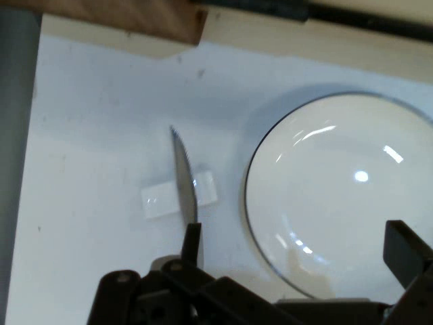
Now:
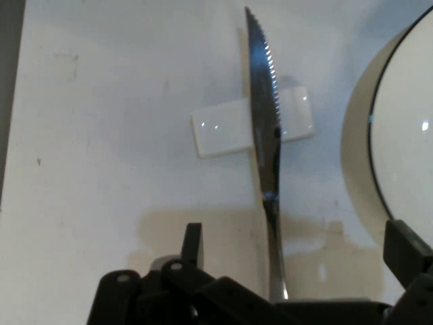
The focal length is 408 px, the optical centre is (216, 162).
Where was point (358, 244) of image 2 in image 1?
[252, 273]
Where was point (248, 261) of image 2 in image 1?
hidden
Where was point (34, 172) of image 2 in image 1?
[34, 236]
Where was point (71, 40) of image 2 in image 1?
[60, 145]
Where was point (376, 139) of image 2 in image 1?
[252, 203]
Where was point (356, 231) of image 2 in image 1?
[250, 264]
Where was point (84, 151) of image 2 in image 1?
[68, 220]
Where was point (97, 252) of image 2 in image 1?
[78, 291]
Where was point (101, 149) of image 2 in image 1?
[80, 218]
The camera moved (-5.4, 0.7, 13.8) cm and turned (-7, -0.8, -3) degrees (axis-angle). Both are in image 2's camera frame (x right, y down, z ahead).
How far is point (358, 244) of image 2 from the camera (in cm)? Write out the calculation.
In image 1: (252, 273)
Lens distortion: small
Corrected for the turn = (252, 273) rotated by (7, 0.8, 3) degrees = (252, 223)
Disparity in x = 252 - 358 = -106 px
Pixels from centre = 252 - 216 = 36 px
Depth = (focal length * move right - pixels from centre * move ahead) / disparity = (408 * (-5.4) - 36 * 13.8) / (-106) = (-2203.2 - 496.8) / (-106) = -2700 / (-106) = 25.5 cm
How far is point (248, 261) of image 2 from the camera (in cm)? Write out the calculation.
In image 1: hidden, so can't triangulate
Estimated depth ~ 26.7 cm
